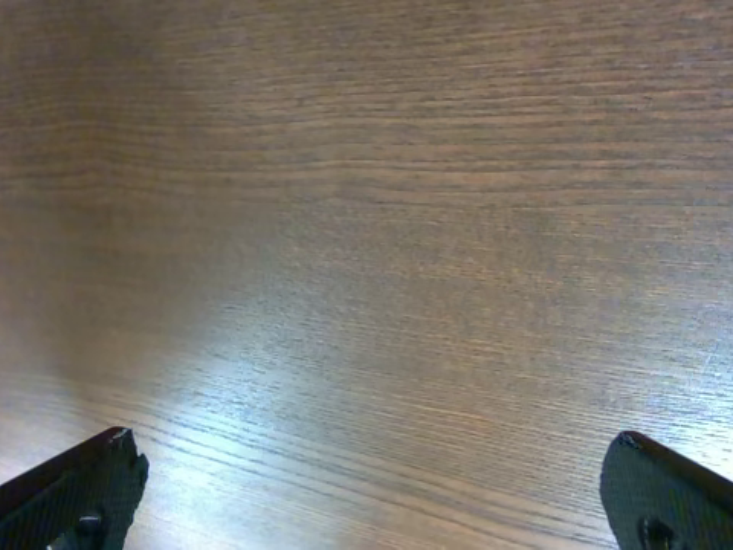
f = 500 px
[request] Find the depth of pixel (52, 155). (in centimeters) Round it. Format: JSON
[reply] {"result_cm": 29}
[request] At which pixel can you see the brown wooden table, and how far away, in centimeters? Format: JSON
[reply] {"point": [376, 229], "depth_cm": 22}
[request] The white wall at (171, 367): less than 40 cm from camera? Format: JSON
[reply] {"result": null}
